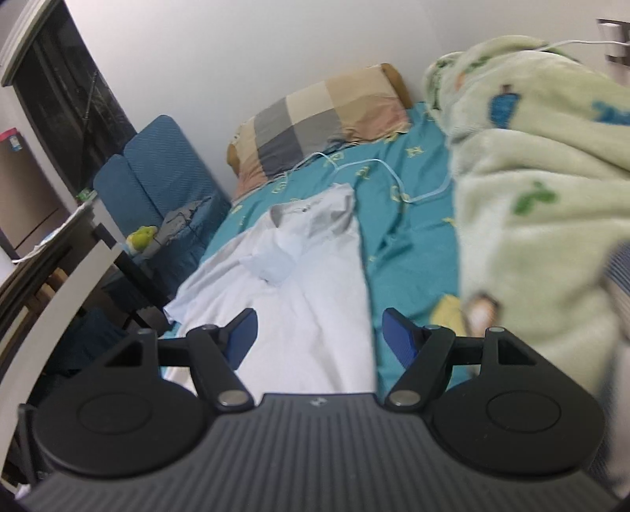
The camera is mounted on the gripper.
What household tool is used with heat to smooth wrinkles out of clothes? An iron
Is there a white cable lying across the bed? Yes, a white cable runs across the bed.
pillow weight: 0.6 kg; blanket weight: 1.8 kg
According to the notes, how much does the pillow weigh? The pillow weighs 0.6 kg.
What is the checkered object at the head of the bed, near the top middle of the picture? It is a pillow.
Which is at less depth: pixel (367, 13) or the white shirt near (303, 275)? The white shirt near (303, 275).
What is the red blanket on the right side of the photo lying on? The blanket on the right is not red but a pale cream-green, and it is lying on the bed.
